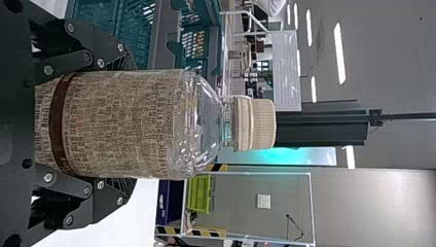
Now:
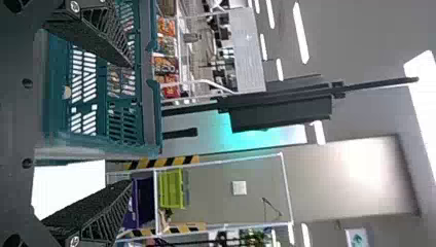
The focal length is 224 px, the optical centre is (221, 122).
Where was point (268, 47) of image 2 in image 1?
[304, 64]
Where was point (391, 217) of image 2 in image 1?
out of view
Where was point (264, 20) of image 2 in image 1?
[303, 37]
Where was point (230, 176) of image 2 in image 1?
[256, 189]
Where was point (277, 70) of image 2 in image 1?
[310, 88]
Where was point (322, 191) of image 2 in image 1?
[348, 217]
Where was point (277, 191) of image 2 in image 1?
[301, 210]
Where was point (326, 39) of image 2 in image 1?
[366, 63]
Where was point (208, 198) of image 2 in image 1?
[232, 206]
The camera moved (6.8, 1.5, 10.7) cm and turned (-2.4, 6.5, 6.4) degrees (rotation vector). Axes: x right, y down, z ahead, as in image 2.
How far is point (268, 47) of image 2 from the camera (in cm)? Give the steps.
Match in image 1: (304, 64)
Lens distortion: small
Corrected for the turn = (304, 64) rotated by (2.4, -6.5, -6.4) degrees = (270, 49)
Disparity in x = 270 - 268 = 2 px, too small to triangulate
Depth by eye ~ 682.9 cm
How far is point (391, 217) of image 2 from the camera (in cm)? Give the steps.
Match in image 1: out of view, so can't triangulate
Depth by eye ~ 226.5 cm
